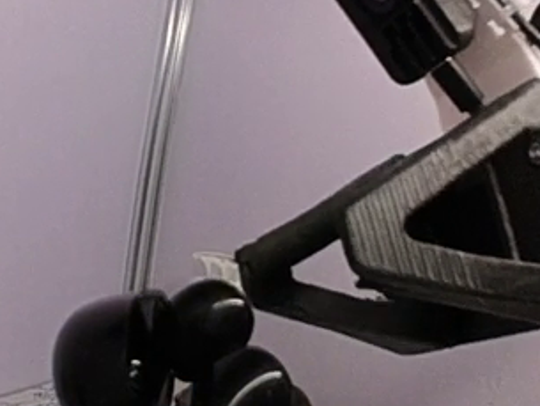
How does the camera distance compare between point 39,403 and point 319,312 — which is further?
point 39,403

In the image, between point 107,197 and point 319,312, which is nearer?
point 319,312

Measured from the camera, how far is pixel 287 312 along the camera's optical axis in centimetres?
16.7

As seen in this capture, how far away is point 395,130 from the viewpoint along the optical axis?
31.35 inches

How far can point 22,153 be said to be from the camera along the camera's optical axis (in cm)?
72.4

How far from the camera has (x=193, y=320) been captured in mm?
93

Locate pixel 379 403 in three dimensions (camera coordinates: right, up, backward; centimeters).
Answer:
(15.4, -27.8, -80.2)

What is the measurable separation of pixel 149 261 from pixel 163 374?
904 mm

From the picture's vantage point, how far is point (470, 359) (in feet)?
2.471

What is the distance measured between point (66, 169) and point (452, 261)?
0.746m

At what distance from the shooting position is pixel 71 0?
2.445 feet

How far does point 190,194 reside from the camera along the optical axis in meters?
0.938

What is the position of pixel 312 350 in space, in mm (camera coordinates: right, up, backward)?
(62, -210, -847)

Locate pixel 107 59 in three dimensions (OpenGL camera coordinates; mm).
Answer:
(-235, 208, -835)

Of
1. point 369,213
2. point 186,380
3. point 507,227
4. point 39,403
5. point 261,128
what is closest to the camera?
point 186,380

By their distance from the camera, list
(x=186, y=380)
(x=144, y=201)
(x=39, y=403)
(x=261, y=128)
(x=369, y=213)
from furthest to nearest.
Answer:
(x=144, y=201)
(x=261, y=128)
(x=39, y=403)
(x=369, y=213)
(x=186, y=380)

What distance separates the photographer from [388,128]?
0.799 meters

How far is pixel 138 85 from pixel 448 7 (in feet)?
2.565

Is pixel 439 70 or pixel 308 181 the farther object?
pixel 308 181

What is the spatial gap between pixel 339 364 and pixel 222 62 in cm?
48.3

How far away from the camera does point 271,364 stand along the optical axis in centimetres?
8.5

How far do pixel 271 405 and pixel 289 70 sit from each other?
2.673ft

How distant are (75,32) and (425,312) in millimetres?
709
